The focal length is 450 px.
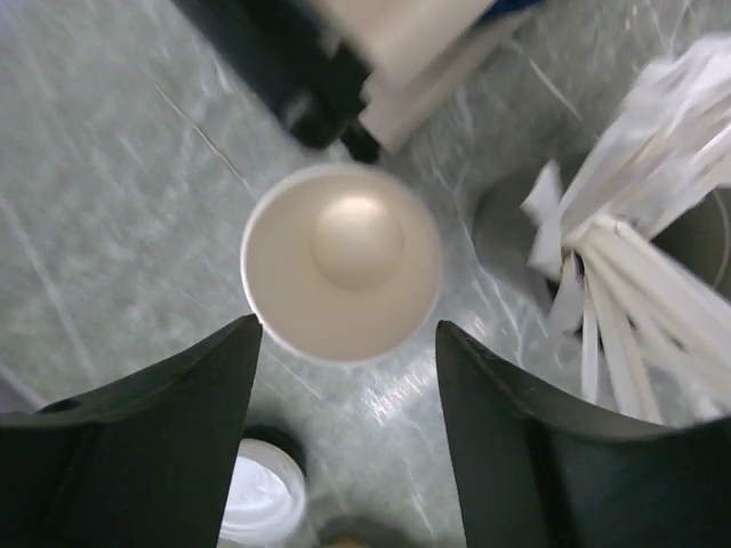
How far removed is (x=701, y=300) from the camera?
0.665 ft

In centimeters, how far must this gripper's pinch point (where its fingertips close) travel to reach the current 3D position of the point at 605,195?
11.5

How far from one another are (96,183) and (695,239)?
1.402 feet

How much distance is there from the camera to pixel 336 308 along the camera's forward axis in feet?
0.872

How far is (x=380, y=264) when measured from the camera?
0.294 m

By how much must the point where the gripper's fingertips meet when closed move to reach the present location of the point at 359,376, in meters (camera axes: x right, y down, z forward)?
(0.002, 0.068, 0.239)

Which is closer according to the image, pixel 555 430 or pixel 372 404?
pixel 555 430

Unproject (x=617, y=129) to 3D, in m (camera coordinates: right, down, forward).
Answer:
(0.083, -0.048, 0.145)

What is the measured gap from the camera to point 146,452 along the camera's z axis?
0.075m

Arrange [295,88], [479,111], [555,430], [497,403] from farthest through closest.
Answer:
[479,111]
[295,88]
[497,403]
[555,430]

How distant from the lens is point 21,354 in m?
0.398

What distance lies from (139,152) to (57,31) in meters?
0.111

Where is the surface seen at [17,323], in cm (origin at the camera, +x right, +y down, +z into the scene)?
(-30.8, 4.2, 39.3)

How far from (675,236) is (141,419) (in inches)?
11.22

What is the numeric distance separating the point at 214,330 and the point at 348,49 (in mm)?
305

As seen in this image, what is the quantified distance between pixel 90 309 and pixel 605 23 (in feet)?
1.570

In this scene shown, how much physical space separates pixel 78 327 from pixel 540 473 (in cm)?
43.0

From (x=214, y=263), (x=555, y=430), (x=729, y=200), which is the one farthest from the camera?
(x=214, y=263)

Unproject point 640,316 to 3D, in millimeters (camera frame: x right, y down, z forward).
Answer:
(130, 19, 209)

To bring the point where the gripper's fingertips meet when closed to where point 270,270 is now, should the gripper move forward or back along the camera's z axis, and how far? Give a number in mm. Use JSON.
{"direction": "forward", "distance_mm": 70}

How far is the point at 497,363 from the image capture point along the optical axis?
0.104 meters

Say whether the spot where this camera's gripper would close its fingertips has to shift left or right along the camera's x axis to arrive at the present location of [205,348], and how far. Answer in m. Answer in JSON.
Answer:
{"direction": "left", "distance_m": 0.034}

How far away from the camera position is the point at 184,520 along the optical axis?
0.300 feet

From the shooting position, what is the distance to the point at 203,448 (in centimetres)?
10.2

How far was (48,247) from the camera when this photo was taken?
0.381 metres

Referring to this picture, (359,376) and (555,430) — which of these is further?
(359,376)

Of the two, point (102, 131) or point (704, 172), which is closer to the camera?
point (704, 172)
